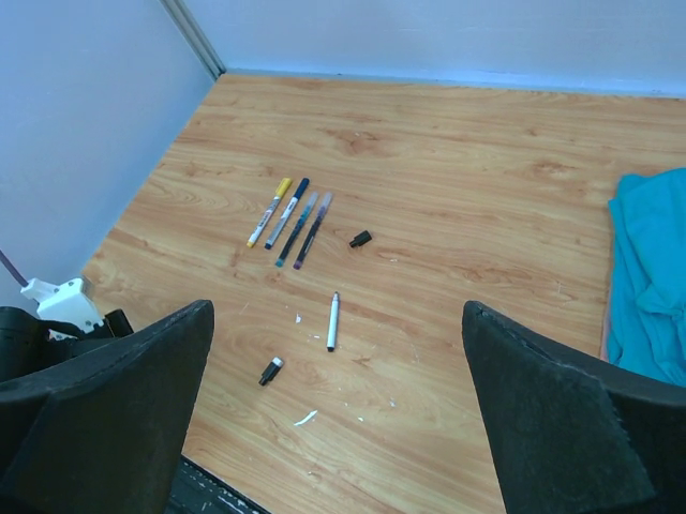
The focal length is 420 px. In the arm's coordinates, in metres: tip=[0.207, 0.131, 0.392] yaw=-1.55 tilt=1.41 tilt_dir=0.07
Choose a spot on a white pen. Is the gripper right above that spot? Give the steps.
White pen: at (334, 302)
Going straight down, the gripper lands at: (432, 439)
Offset right in the picture ≈ -0.117 m
Offset up in the picture ≈ 0.181 m
Picture right, in the arm's axes = (cos(yaw), sin(yaw)) = (cos(-1.55), sin(-1.55)) = (0.021, -1.000)
Picture up, in the arm's axes = (-sin(yaw), cos(yaw)) = (1.000, 0.021)
Move = offset right · picture right + offset up · picture up = -0.117 · (0.021, -1.000) + 0.181 · (1.000, 0.021) = (0.179, 0.121) m
New position = tip + move = (0.207, 0.131) + (0.179, 0.121) = (0.386, 0.252) m
Distance to move = √(0.179² + 0.121²) = 0.216 m
Lined up (within 0.02 m)? 0.216 ≥ 0.02, so no
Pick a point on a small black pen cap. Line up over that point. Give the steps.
Small black pen cap: at (274, 366)
Going straight down, the gripper lands at: (432, 439)
Offset right in the picture ≈ -0.200 m
Offset up in the picture ≈ 0.096 m
Picture right, in the arm's axes = (cos(yaw), sin(yaw)) = (cos(-1.55), sin(-1.55)) = (0.021, -1.000)
Picture up, in the arm's axes = (-sin(yaw), cos(yaw)) = (1.000, 0.021)
Move = offset right · picture right + offset up · picture up = -0.200 · (0.021, -1.000) + 0.096 · (1.000, 0.021) = (0.092, 0.202) m
New position = tip + move = (0.207, 0.131) + (0.092, 0.202) = (0.299, 0.333) m
Distance to move = √(0.092² + 0.202²) = 0.222 m
Already lined up (within 0.02 m)? 0.222 ≥ 0.02, so no
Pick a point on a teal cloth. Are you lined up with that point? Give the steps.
Teal cloth: at (646, 337)
Going straight down, the gripper lands at: (432, 439)
Offset right in the picture ≈ 0.230 m
Offset up in the picture ≈ 0.085 m
Picture right, in the arm's axes = (cos(yaw), sin(yaw)) = (cos(-1.55), sin(-1.55)) = (0.021, -1.000)
Picture up, in the arm's axes = (-sin(yaw), cos(yaw)) = (1.000, 0.021)
Move = offset right · picture right + offset up · picture up = 0.230 · (0.021, -1.000) + 0.085 · (1.000, 0.021) = (0.090, -0.228) m
New position = tip + move = (0.207, 0.131) + (0.090, -0.228) = (0.297, -0.097) m
Distance to move = √(0.090² + (-0.228)²) = 0.245 m
Lined up (within 0.02 m)? 0.245 ≥ 0.02, so no
